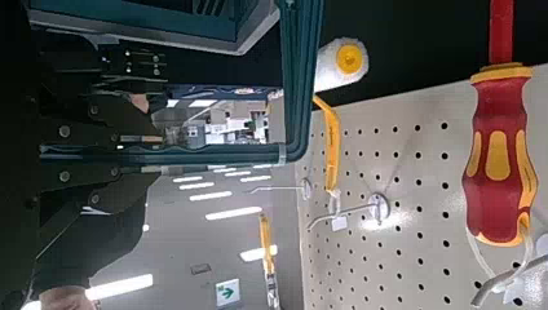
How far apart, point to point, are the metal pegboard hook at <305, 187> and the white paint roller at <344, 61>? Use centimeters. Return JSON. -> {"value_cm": 28.7}
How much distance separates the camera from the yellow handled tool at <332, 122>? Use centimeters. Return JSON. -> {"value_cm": 30.1}
